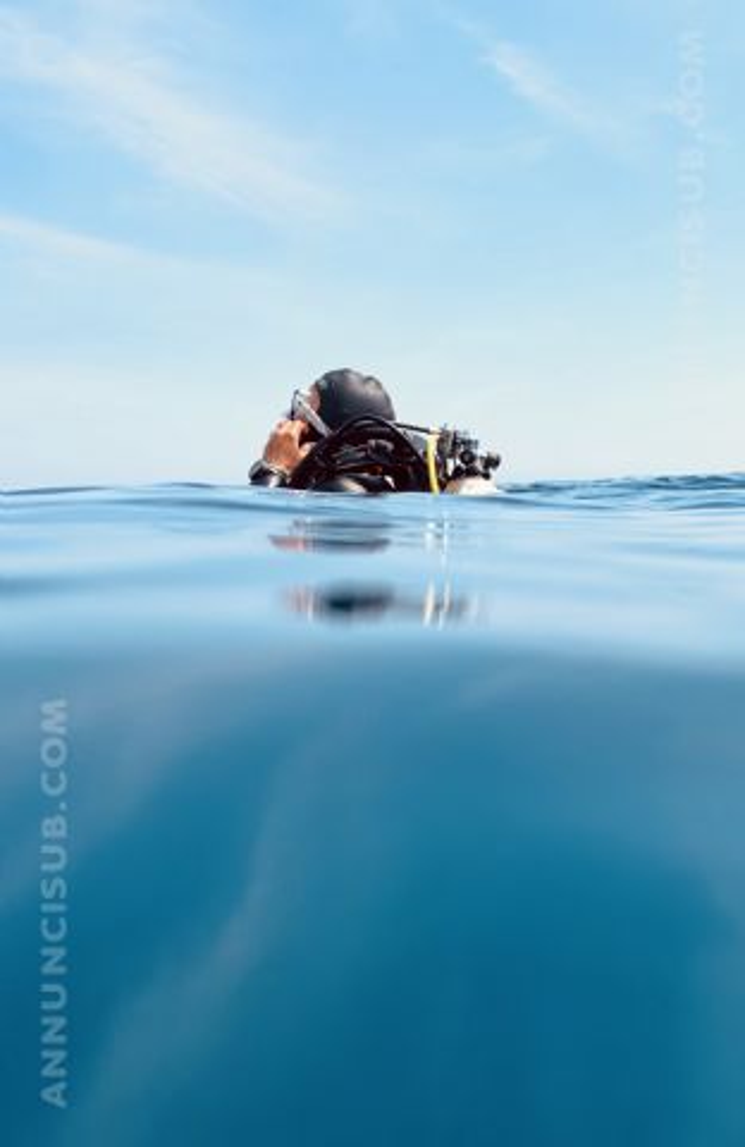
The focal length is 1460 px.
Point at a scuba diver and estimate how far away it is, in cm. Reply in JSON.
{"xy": [366, 445], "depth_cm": 416.7}
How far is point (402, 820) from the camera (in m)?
1.78
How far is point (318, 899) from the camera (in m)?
1.74
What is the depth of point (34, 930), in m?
1.74
